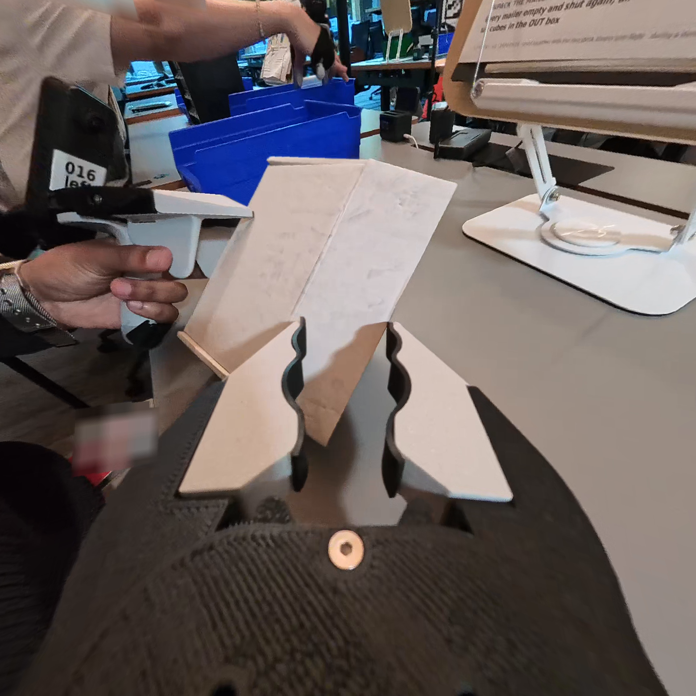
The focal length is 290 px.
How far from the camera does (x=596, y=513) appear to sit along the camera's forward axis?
15.5 cm

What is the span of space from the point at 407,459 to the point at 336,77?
949 mm

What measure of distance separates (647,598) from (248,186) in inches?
22.31

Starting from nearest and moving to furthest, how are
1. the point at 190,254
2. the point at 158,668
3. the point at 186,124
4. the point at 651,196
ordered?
1. the point at 158,668
2. the point at 190,254
3. the point at 651,196
4. the point at 186,124

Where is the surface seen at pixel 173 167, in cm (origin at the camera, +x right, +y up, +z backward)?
(-43.4, 44.8, -72.5)

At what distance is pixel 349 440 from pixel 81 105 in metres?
0.32

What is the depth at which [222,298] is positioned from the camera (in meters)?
0.21

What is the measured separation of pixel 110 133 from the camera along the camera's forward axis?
245mm

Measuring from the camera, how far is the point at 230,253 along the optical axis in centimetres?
21.4

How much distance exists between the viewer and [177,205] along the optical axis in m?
0.20

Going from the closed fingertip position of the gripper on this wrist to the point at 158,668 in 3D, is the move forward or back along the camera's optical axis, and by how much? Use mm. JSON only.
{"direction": "back", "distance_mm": 114}

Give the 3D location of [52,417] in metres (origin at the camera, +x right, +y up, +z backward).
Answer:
(-1.154, -0.270, -1.140)

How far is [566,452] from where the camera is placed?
0.582 feet

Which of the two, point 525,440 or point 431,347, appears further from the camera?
point 431,347

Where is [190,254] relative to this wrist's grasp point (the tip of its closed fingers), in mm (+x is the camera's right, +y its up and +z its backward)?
(-116, 55, -63)

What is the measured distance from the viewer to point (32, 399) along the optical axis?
3.976ft

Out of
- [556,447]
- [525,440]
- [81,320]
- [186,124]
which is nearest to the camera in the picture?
[525,440]

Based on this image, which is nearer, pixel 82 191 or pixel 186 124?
pixel 82 191

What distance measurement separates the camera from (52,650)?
42mm

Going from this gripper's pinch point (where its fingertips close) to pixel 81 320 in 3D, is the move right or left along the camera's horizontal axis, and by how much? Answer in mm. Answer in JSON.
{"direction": "left", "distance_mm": 225}

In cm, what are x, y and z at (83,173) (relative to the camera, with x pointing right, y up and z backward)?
(-21.6, 14.3, -23.9)

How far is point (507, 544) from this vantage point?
0.178ft

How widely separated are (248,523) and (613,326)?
0.994 ft

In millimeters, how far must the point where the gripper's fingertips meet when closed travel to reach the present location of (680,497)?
201

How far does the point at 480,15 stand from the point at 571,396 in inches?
13.16
